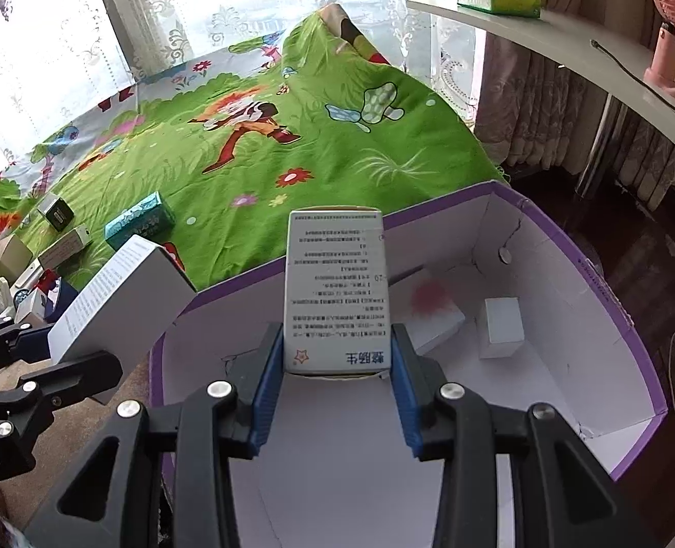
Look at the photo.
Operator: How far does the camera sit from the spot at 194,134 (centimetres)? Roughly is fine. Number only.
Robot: 40
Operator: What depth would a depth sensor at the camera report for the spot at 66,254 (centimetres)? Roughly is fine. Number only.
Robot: 26
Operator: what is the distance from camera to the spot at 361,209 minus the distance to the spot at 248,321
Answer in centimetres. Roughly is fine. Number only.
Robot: -13
